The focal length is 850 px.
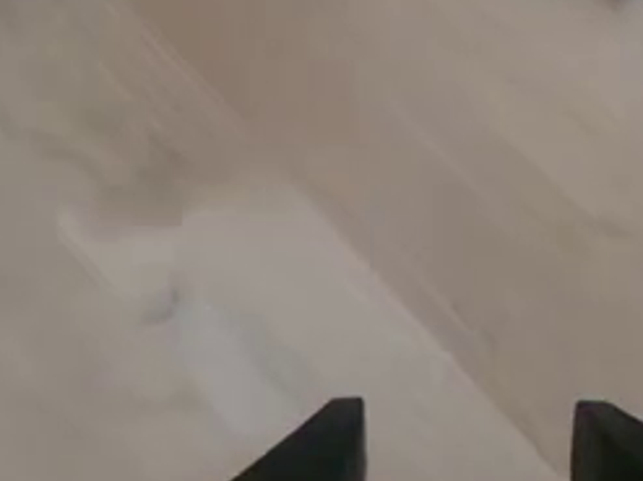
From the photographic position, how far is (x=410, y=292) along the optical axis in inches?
7.45

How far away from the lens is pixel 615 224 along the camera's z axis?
0.643ft

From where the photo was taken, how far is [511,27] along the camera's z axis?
213 millimetres

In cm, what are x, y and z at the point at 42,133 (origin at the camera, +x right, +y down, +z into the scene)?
(-6.2, -2.4, 19.9)

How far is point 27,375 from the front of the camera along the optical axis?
0.18 metres

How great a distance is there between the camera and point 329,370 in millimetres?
183

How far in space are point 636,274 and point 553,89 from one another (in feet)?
0.17

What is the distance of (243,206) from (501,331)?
64 millimetres

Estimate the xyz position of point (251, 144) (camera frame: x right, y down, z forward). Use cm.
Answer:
(-1.6, -2.2, 20.0)

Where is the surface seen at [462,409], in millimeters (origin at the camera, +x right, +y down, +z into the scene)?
(31, 37, 181)

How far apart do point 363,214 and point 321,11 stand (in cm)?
5.4

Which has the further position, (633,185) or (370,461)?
(633,185)

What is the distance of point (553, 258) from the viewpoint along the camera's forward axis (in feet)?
0.63

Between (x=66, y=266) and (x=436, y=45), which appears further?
(x=436, y=45)

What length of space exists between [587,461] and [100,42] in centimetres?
15.6

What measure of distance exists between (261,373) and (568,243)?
0.08 m

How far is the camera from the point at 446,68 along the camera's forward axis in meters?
0.21

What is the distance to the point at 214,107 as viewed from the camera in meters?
0.20

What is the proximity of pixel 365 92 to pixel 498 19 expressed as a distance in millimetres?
40

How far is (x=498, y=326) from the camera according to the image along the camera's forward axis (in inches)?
7.36
